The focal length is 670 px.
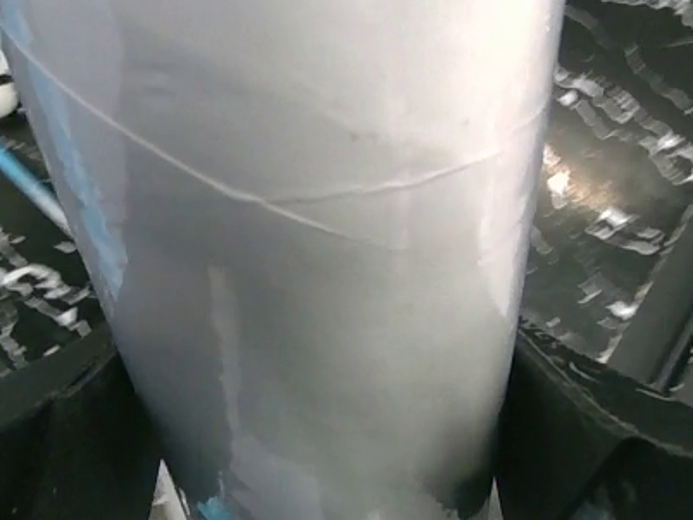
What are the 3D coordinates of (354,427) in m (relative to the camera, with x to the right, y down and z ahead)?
(0.001, 0.021, 0.084)

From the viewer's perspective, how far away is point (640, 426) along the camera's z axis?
0.262 feet

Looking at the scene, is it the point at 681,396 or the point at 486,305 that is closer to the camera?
the point at 486,305

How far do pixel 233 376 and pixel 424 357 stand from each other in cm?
2.3

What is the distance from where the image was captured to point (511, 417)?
11.0cm

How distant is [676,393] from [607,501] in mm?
364

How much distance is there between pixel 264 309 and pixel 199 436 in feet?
0.105

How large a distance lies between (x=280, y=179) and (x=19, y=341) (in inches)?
13.97

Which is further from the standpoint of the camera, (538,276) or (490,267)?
(538,276)

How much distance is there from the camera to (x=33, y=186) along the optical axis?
1.195 feet

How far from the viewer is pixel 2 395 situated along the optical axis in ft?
0.278

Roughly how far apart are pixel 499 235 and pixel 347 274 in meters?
0.020

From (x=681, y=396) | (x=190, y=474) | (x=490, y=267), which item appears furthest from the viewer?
(x=681, y=396)

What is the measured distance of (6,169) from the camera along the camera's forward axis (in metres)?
0.363

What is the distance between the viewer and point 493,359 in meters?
0.093

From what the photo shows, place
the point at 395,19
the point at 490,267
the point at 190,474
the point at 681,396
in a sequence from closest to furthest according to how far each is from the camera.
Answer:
the point at 395,19, the point at 490,267, the point at 190,474, the point at 681,396

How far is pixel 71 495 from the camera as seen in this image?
8.7 cm

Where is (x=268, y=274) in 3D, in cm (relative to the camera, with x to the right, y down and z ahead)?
(-0.8, 0.1, 6.8)

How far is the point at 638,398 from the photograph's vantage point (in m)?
0.089

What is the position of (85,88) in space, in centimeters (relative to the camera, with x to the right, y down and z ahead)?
(-2.4, -1.6, 6.0)

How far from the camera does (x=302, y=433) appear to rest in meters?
0.085

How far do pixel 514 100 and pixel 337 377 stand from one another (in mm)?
36

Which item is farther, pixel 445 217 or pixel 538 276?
pixel 538 276
